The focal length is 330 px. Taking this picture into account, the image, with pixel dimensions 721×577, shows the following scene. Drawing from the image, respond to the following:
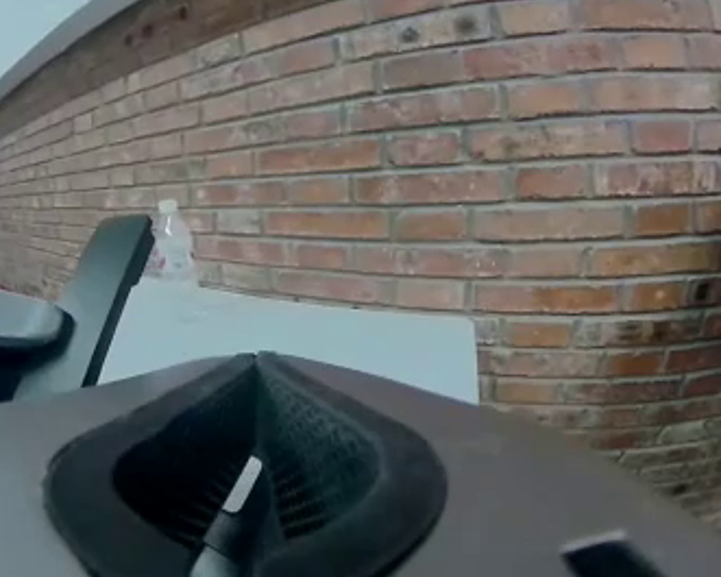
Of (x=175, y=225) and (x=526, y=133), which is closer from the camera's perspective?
(x=526, y=133)

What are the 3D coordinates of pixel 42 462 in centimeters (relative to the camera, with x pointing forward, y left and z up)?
(4.3, 5.5, -3.8)

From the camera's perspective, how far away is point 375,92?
46.7cm

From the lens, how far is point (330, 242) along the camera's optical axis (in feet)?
1.932

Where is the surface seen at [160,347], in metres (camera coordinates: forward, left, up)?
(0.494, 0.322, -0.115)

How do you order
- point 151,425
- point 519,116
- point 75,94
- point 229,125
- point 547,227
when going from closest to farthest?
point 151,425 < point 519,116 < point 547,227 < point 229,125 < point 75,94

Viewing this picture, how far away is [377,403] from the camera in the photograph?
93mm

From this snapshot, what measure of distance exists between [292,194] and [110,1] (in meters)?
0.602

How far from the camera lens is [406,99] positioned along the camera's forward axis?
461 millimetres

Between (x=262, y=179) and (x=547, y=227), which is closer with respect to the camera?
(x=547, y=227)

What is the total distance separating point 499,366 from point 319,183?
44.5 centimetres

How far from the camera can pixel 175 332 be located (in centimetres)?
54.0

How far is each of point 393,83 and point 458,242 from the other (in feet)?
0.876

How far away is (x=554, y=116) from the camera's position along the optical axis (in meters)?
0.429

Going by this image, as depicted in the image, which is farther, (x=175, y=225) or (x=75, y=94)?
(x=75, y=94)

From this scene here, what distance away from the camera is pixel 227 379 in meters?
0.097

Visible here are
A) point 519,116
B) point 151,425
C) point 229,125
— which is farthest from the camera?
point 229,125

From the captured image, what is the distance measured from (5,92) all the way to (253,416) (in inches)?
62.44

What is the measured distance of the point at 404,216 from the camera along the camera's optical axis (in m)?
0.538

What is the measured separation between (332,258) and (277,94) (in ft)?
1.027

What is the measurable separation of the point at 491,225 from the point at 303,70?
1.295 feet

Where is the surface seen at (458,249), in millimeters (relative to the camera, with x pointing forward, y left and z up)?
(538, -155, 57)

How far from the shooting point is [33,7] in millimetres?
369
